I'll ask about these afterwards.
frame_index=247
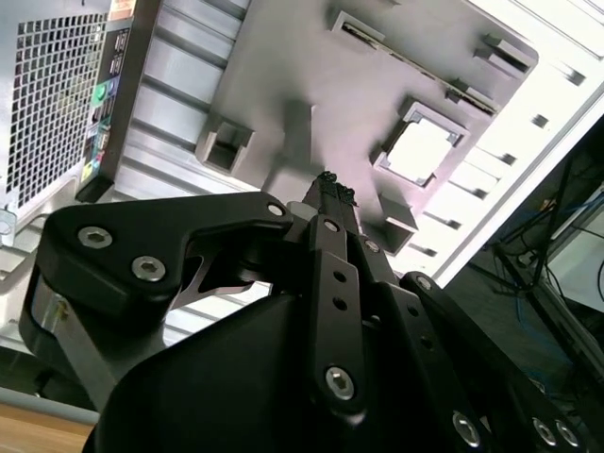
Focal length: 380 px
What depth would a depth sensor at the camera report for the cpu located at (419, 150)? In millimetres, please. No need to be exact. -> 314 millimeters
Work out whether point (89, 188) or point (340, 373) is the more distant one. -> Point (89, 188)
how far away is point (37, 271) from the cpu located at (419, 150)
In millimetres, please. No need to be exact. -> 293 millimeters
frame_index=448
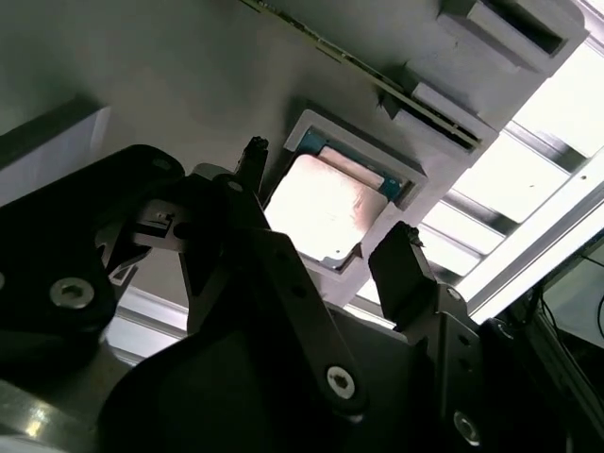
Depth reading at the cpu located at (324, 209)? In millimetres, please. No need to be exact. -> 155 millimeters
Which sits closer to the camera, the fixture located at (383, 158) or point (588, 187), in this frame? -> The fixture located at (383, 158)
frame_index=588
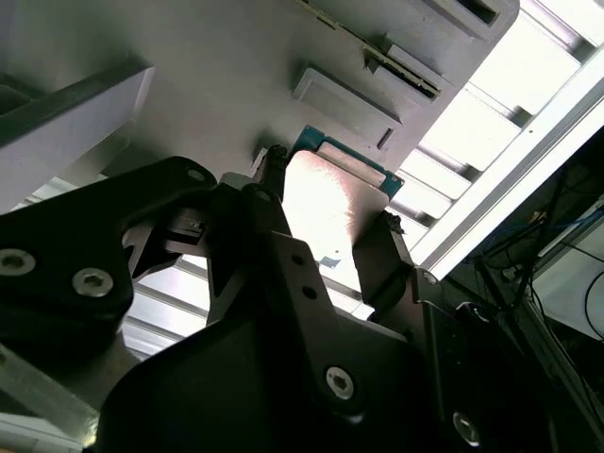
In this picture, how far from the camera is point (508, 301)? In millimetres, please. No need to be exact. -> 992 millimeters
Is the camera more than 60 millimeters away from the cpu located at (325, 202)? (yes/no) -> Yes
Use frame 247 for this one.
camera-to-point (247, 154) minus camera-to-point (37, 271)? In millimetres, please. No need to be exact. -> 258 millimeters
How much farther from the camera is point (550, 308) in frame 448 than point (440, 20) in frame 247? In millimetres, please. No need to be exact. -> 889 millimeters
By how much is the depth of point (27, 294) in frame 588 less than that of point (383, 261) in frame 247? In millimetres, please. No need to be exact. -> 64 millimeters
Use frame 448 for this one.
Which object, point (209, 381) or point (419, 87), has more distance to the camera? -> Point (419, 87)
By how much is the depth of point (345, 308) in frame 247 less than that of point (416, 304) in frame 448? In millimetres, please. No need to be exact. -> 38 millimeters
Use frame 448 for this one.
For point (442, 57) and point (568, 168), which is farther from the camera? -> Point (568, 168)
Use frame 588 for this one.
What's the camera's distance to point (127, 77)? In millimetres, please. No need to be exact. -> 171 millimeters
